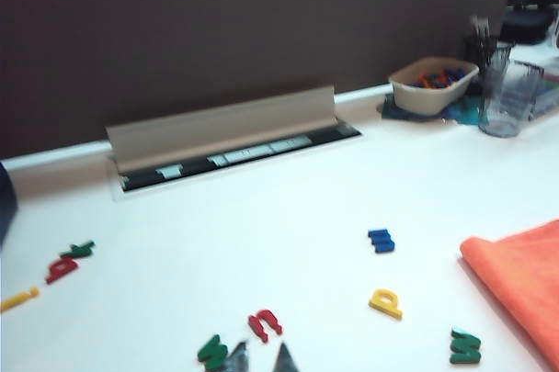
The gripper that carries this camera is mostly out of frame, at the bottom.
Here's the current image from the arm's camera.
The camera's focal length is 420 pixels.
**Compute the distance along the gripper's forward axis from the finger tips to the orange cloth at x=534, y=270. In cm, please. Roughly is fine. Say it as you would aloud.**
Twenty-five centimetres

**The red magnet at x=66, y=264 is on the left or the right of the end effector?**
Left

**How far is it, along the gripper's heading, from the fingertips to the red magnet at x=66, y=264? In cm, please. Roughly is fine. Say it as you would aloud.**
Twenty-eight centimetres

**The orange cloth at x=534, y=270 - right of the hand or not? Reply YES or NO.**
YES

